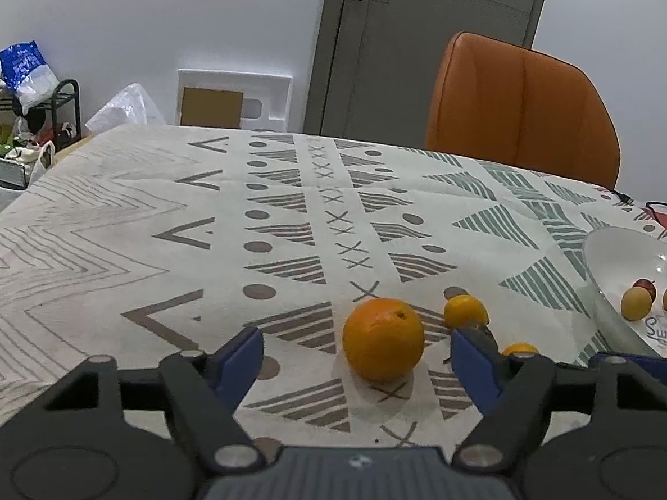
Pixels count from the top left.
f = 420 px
To grasp the large orange at [383, 337], the gripper must open about 1.6 inches.
Between the small yellow fruit at [464, 309] and the large orange at [383, 337], the distance is 2.7 inches.
Of the white plate and the large orange at [383, 337], the more remote from the camera is the white plate.
The distance between the camera and the small yellow fruit at [464, 309] comes out to 9.3 inches.
